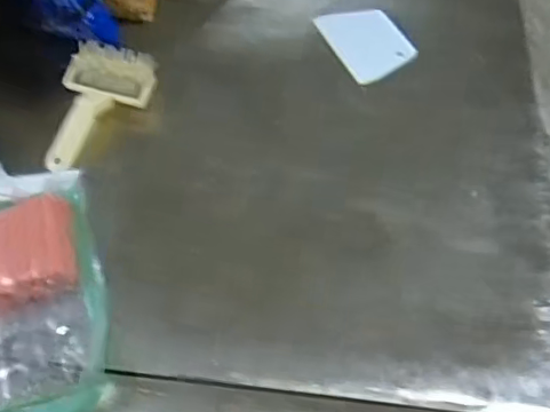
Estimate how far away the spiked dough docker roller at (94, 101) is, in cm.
84.6
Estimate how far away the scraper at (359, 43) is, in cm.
94.1
